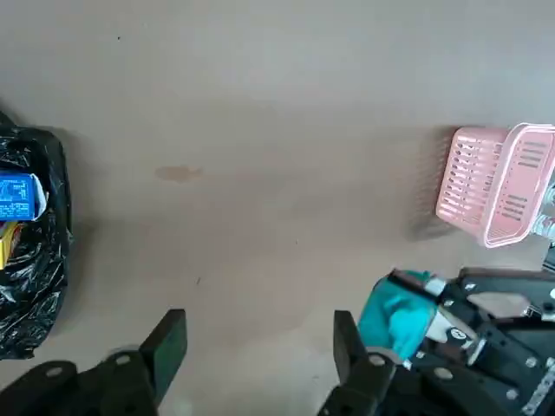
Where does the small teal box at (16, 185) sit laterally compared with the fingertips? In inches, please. 11.8 inches left
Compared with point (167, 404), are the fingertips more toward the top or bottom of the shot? top
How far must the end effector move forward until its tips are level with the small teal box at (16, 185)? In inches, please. about 9.2 inches
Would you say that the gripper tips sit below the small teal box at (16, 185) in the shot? yes
